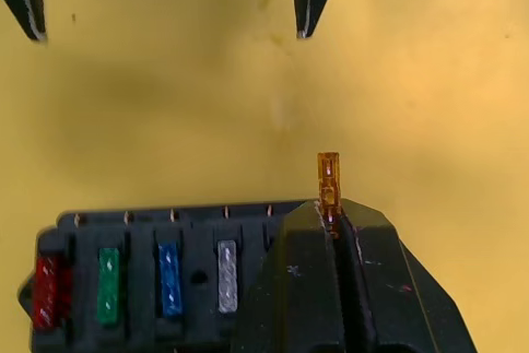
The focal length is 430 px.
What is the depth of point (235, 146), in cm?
15.5
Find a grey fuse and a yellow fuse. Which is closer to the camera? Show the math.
Grey fuse: pixel (227, 246), depth ≈ 12.1 cm
Yellow fuse: pixel (329, 166), depth ≈ 9.5 cm
Compare the depths: 9.5 < 12.1
Closer to the camera: yellow fuse
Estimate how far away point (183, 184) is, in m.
0.149
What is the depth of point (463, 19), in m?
0.182
